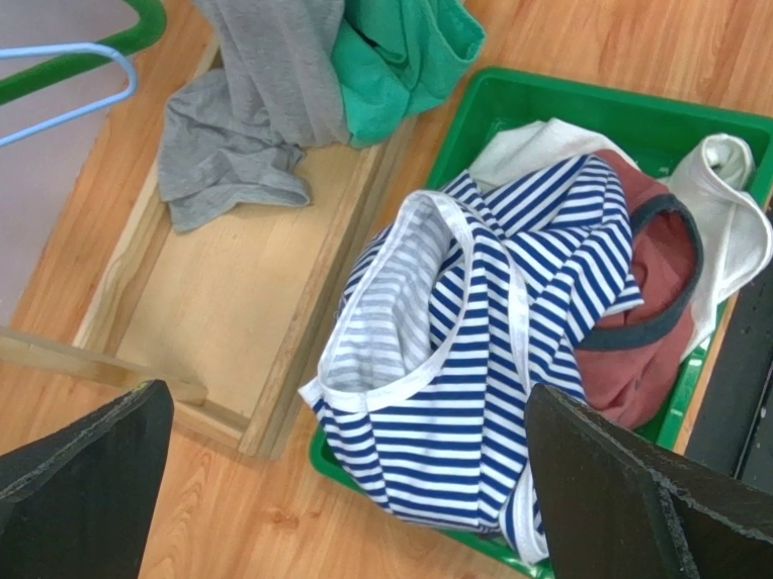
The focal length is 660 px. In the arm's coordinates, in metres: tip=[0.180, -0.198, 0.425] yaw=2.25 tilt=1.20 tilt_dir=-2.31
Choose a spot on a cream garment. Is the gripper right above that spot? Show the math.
Cream garment: at (708, 180)
Going straight down, the gripper lands at: (509, 474)
Gap right in the image ≈ 0.138 m
Gap up in the image ≈ 0.206 m
Image right, in the arm's axes = (cos(yaw), sin(yaw)) = (cos(2.25), sin(2.25)) = (-0.628, 0.778)
Image up, in the arm's axes = (-sin(yaw), cos(yaw)) = (-0.778, -0.628)
Move = gap right × image right + gap up × image up = 0.138 × (-0.628, 0.778) + 0.206 × (-0.778, -0.628) = (-0.247, -0.022) m
Goal = tip + move = (0.180, -0.198) + (-0.247, -0.022) = (-0.067, -0.220) m
Distance to move = √((-0.247)² + (-0.022)²) = 0.248 m
Lined up (within 0.02 m)? 0.248 ≥ 0.02, so no
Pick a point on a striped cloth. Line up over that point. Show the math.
Striped cloth: at (492, 274)
Going straight down, the gripper lands at: (509, 474)
Gap right in the image ≈ -0.002 m
Gap up in the image ≈ 0.117 m
Image right, in the arm's axes = (cos(yaw), sin(yaw)) = (cos(2.25), sin(2.25)) = (-0.628, 0.778)
Image up, in the arm's axes = (-sin(yaw), cos(yaw)) = (-0.778, -0.628)
Move = gap right × image right + gap up × image up = -0.002 × (-0.628, 0.778) + 0.117 × (-0.778, -0.628) = (-0.090, -0.075) m
Goal = tip + move = (0.180, -0.198) + (-0.090, -0.075) = (0.090, -0.273) m
Distance to move = √((-0.090)² + (-0.075)²) = 0.117 m
Lined up already (within 0.02 m)? 0.117 ≥ 0.02, so no
